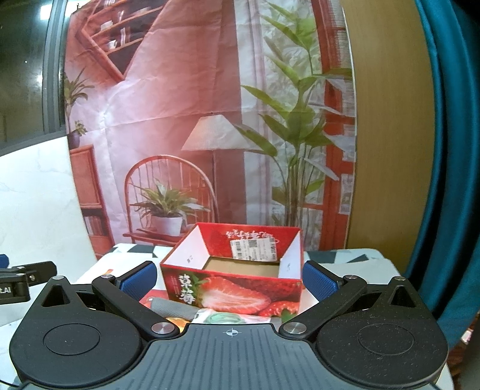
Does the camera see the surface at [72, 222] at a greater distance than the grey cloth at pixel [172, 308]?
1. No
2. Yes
2. Yes
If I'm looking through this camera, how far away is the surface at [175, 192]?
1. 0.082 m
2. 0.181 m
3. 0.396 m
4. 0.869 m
4. 0.869 m
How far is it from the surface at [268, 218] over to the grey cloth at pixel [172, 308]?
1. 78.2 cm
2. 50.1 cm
2. 50.1 cm
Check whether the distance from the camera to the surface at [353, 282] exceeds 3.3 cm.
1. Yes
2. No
1. Yes
